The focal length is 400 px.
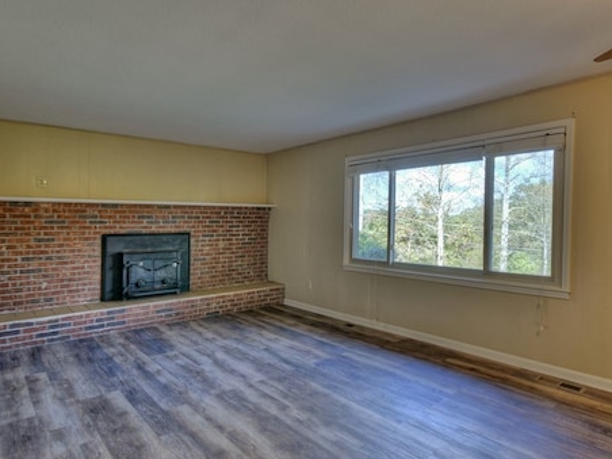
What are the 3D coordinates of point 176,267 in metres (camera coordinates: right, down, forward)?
(-1.68, 0.50, 5.61)

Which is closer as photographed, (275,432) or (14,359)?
(275,432)

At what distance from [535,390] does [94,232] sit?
4.93m

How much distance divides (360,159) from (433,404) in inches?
114

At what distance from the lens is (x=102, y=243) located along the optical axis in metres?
5.17

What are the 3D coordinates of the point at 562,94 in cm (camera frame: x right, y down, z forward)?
(204, -107, 292)

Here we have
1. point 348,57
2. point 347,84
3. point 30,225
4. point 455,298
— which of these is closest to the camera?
point 348,57

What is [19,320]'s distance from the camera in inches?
170

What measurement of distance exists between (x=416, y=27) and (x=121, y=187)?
4.41 meters

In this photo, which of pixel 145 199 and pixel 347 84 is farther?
pixel 145 199

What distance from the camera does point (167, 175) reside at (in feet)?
18.8

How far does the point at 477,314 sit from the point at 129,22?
11.2 feet

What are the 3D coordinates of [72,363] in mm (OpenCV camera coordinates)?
(-1993, 1159, 3798)

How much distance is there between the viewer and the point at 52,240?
16.1 ft

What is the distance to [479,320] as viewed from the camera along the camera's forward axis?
352 centimetres

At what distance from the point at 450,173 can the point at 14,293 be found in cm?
474

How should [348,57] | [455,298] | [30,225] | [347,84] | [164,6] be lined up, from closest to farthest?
[164,6] → [348,57] → [347,84] → [455,298] → [30,225]

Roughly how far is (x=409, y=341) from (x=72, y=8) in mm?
3721

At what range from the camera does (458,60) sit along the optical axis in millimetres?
2526

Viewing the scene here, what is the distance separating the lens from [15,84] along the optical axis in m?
3.48

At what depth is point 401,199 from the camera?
4.34 meters

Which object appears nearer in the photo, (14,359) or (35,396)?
(35,396)

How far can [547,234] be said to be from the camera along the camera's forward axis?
3.02 meters
